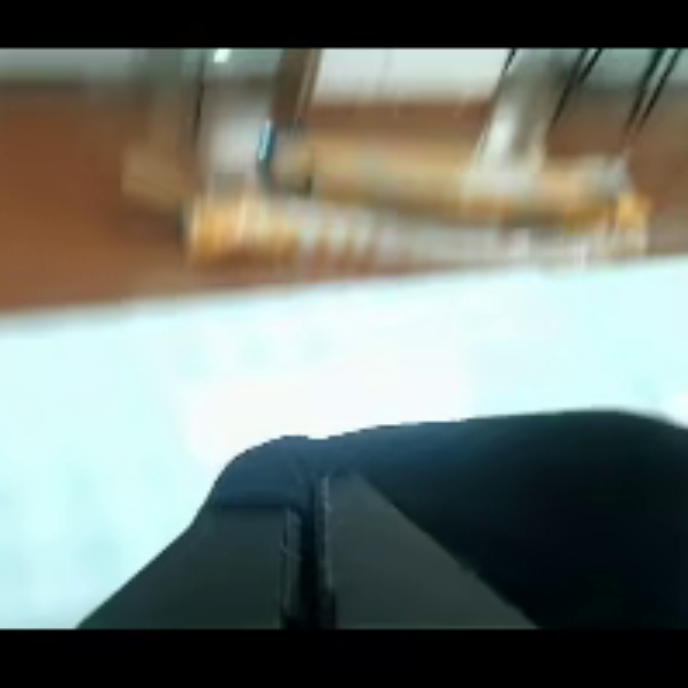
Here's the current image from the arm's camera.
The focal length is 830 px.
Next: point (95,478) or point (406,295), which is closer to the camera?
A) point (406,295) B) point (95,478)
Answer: B) point (95,478)
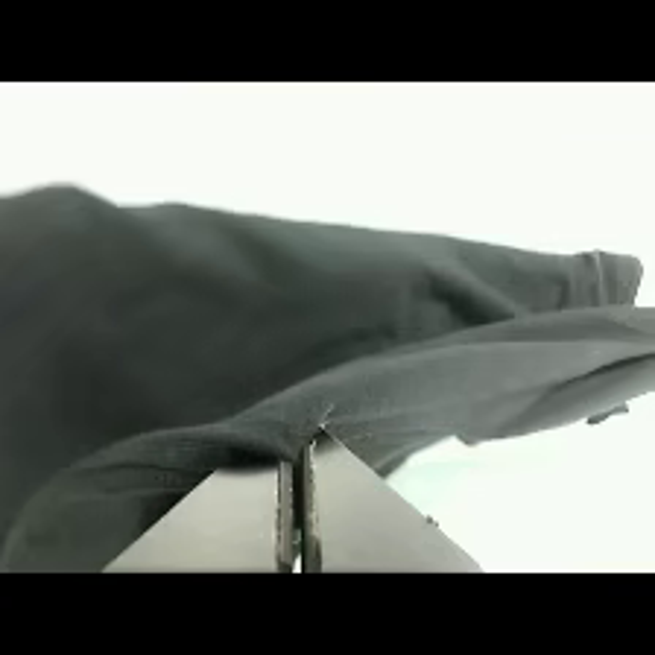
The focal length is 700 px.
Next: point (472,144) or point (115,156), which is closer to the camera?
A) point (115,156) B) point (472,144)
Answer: A) point (115,156)
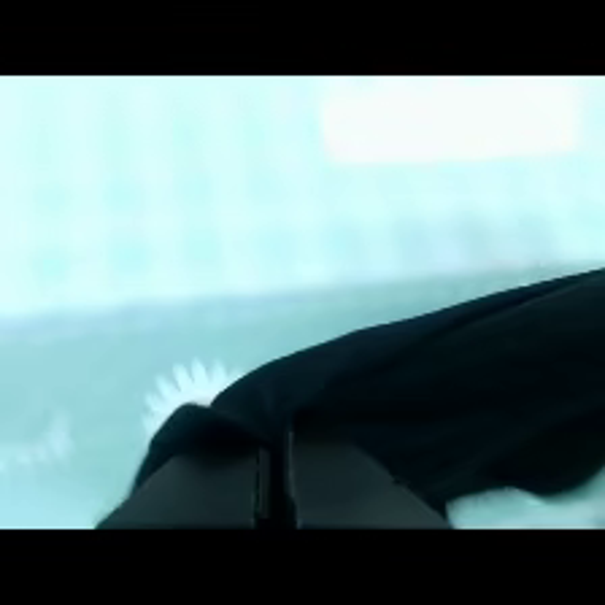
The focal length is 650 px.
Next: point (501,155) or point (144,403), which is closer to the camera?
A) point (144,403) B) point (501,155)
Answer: A) point (144,403)
